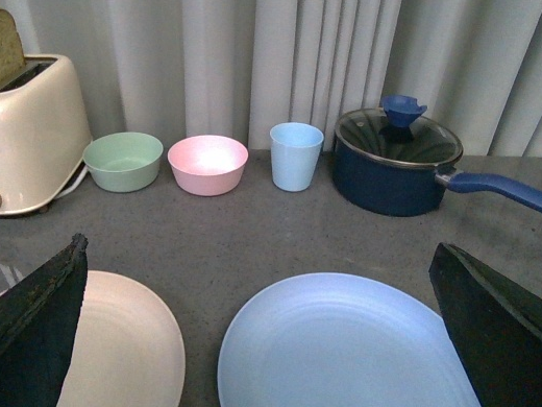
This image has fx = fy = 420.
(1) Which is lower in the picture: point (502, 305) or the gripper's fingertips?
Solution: point (502, 305)
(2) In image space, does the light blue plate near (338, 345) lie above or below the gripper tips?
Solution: below
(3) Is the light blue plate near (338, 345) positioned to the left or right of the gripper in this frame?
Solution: right
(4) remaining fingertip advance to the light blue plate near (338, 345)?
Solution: 171 mm
